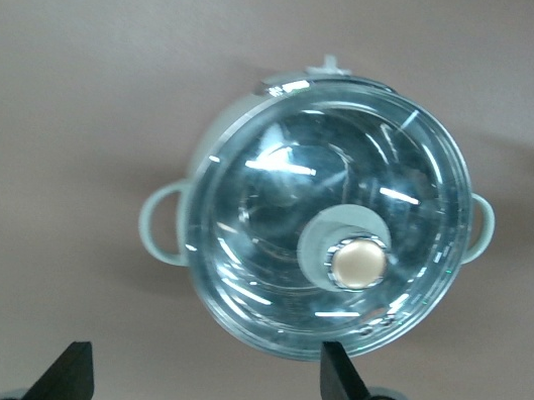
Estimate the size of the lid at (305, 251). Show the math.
Real size ≈ 22.7 cm
Edge pixels: (243, 340), (412, 102)
Size in pixels = √((412 - 243)² + (340 - 102)²) = 292 px
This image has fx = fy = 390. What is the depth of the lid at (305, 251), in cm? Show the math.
Distance = focal length · real size / size in pixels = 390 · 22.7 / 292 = 30.3 cm
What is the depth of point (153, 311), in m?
0.475
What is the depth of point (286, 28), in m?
0.400
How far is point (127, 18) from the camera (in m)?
0.387
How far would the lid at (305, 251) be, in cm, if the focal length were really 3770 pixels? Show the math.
Distance = focal length · real size / size in pixels = 3770 · 22.7 / 292 = 293.1 cm
